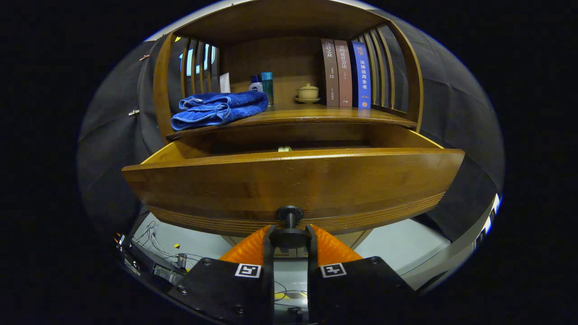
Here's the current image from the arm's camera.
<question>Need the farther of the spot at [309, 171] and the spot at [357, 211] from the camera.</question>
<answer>The spot at [357, 211]</answer>
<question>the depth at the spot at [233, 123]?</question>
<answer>22.0 cm</answer>
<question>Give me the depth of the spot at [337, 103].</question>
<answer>36.5 cm</answer>
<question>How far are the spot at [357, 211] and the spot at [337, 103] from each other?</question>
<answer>35.1 cm</answer>
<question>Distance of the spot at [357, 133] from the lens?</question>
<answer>36.3 cm</answer>
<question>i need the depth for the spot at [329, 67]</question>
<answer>30.1 cm</answer>
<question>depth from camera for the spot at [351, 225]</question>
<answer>14.2 cm</answer>
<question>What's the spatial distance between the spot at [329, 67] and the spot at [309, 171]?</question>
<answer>37.8 cm</answer>
